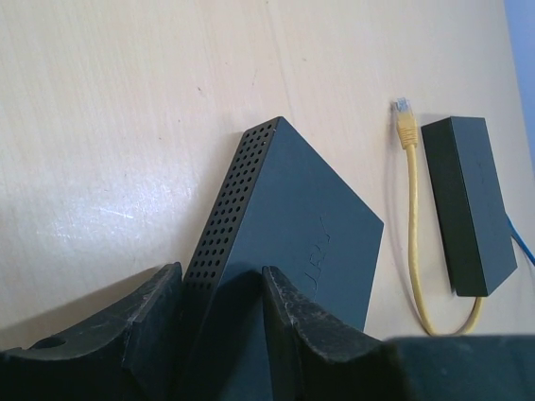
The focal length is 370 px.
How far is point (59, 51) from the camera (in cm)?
12.9
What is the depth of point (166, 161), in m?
0.153
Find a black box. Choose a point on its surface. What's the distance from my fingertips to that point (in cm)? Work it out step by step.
Where the fingertips would meet: pixel (220, 272), depth ≈ 14.9 cm
Black box: pixel (474, 229), depth ≈ 31.2 cm
Forward = object depth - fingertip depth = 31.2 - 14.9 = 16.3 cm
Right of the fingertips ≈ 21.0 cm
Down from the fingertips ≈ -1.9 cm
Distance = √(forward² + right² + down²) = √(16.3² + 21.0² + (-1.9)²) = 26.7 cm
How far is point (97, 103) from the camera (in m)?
0.136
